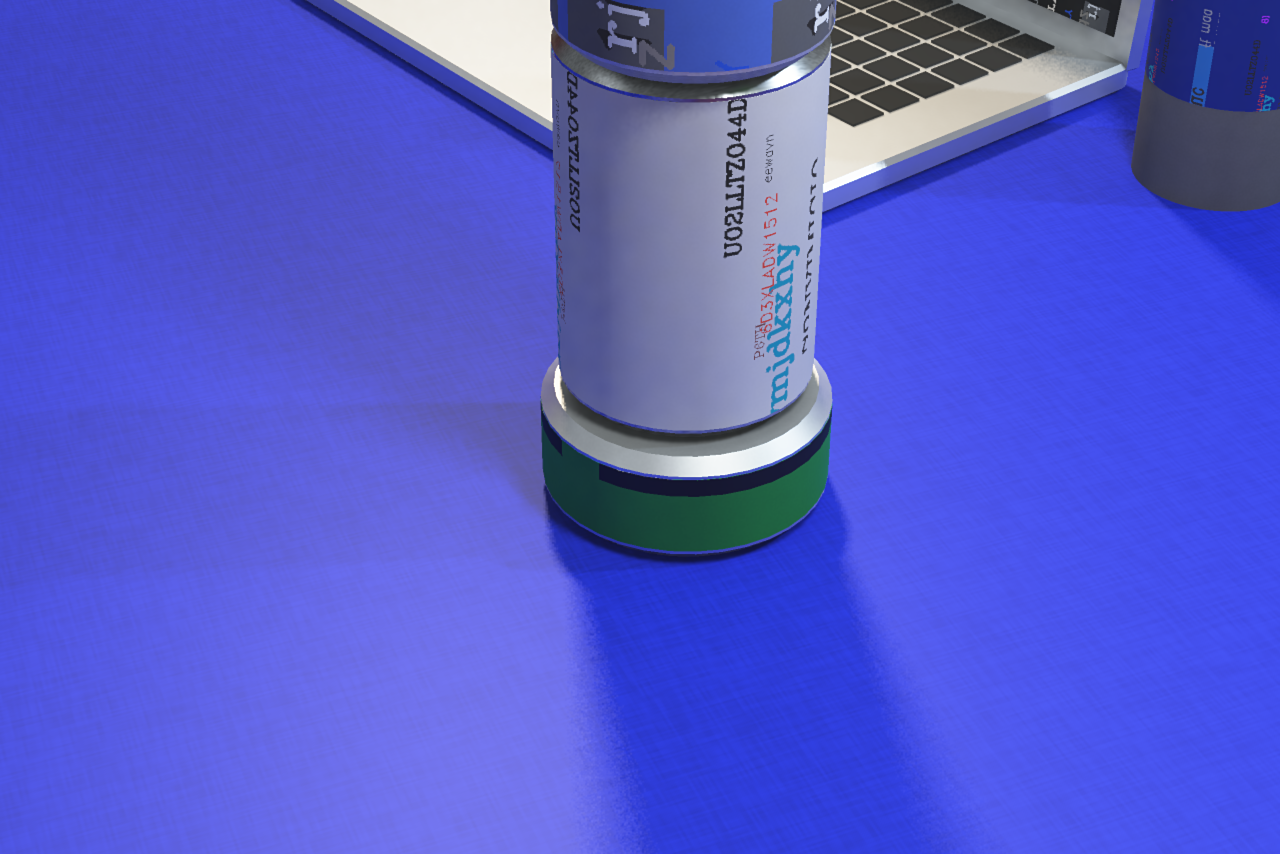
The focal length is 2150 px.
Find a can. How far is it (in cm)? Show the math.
Position in the image: (687, 241)
Edges: (555, 230), (820, 237)
Apparent size = sqrt((820 - 555)^2 + (237 - 230)^2) = 265 px
Actual size ≈ 7.2 cm
Distance from the camera = focal length * actual size / apparent size = 2150 * 7.2 / 265 = 58.4 cm
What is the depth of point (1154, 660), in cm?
57.6
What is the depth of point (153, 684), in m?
0.57
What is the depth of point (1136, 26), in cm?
84.4
